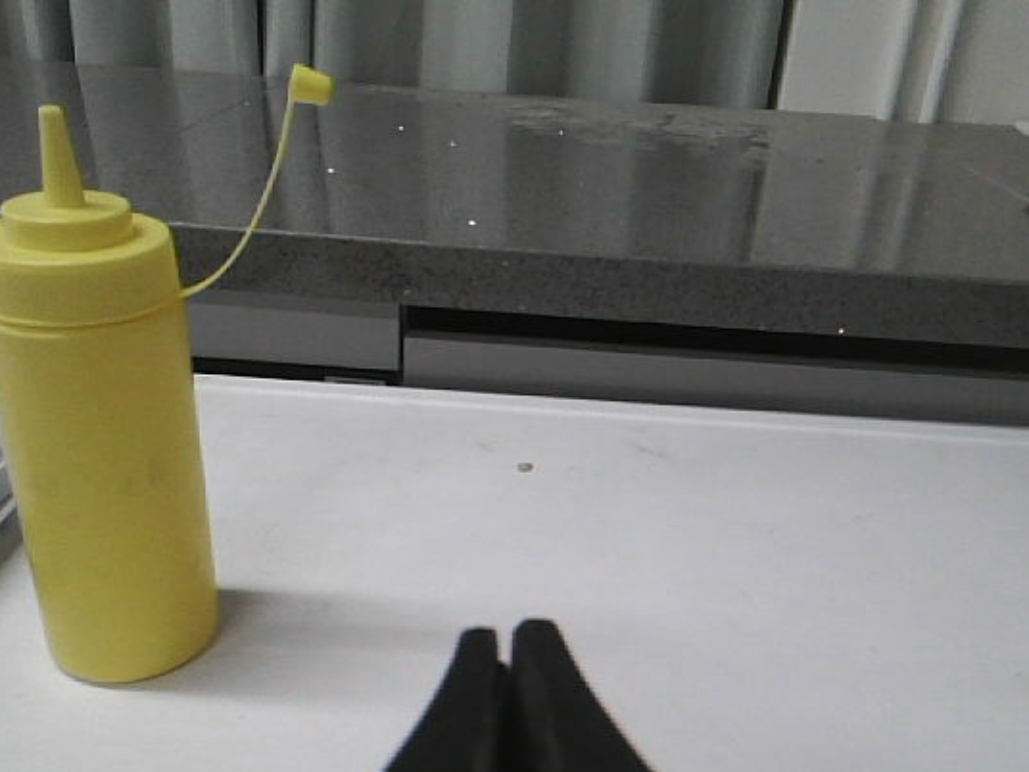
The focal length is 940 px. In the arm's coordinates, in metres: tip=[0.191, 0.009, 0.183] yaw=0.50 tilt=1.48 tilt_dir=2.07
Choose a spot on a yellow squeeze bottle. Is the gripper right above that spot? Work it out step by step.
Yellow squeeze bottle: pixel (75, 277)
Where the gripper would land: below the picture
Offset right in the picture ≈ -0.132 m
Offset up in the picture ≈ 0.182 m
Picture right, in the arm's axes = (cos(yaw), sin(yaw)) = (cos(0.50), sin(0.50)) = (0.878, 0.479)
Picture up, in the arm's axes = (-sin(yaw), cos(yaw)) = (-0.479, 0.878)
Move = offset right * picture right + offset up * picture up = -0.132 * (0.878, 0.479) + 0.182 * (-0.479, 0.878) = (-0.203, 0.097) m
Goal = tip + move = (0.191, 0.009) + (-0.203, 0.097) = (-0.012, 0.106) m
Distance to move = sqrt((-0.203)^2 + 0.097^2) = 0.225 m
Lined up (within 0.02 m)? 0.225 >= 0.02, so no
